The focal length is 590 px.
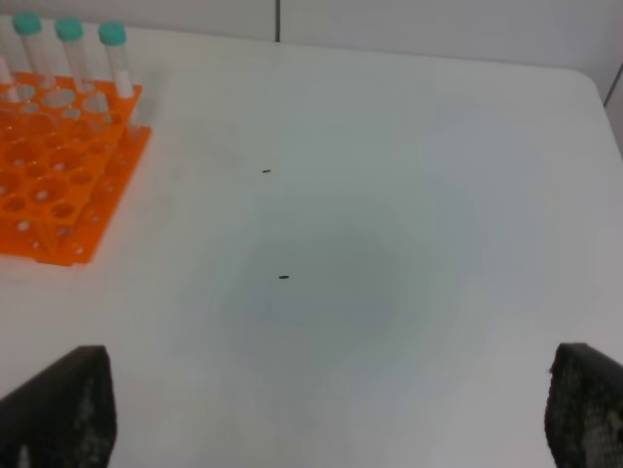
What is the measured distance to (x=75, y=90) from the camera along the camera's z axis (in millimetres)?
488

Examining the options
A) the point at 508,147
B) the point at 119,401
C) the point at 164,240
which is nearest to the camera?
the point at 119,401

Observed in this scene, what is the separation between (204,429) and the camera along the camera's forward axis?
38.3 centimetres

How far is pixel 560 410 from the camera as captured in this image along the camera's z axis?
0.12m

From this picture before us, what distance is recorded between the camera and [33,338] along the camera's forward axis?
0.42 metres

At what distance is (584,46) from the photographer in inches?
25.24

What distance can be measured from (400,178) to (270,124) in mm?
141

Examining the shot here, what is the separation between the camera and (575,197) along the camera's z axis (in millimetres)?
534

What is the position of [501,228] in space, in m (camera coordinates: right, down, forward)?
(0.160, -0.005, 0.506)

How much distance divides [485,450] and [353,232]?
0.644 ft

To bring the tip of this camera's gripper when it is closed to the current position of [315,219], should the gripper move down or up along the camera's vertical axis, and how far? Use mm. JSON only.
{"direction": "up", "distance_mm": 43}

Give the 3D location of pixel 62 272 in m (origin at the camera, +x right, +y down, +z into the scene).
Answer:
(-0.192, 0.029, 0.458)

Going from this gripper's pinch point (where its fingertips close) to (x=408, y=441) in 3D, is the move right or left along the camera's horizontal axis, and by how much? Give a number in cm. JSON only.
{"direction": "right", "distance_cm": 5.8}

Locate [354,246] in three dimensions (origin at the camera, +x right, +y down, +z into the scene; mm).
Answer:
(34, 9, 487)

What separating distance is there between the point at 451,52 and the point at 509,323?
1.137 feet

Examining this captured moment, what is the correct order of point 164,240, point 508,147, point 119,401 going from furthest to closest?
point 508,147 > point 164,240 > point 119,401

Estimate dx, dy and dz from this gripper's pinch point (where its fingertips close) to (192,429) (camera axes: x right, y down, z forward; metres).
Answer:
(-0.080, 0.095, 0.263)

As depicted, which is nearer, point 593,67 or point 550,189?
point 550,189

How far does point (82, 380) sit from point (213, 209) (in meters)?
0.41

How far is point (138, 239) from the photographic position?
0.48 m

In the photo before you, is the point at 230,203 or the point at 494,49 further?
the point at 494,49

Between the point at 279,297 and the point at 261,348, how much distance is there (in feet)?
0.15

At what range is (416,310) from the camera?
0.45 m

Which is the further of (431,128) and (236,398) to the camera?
(431,128)

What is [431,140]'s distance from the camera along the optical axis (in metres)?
0.58

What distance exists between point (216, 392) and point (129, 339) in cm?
7.6

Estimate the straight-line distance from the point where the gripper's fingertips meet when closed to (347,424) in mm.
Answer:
285
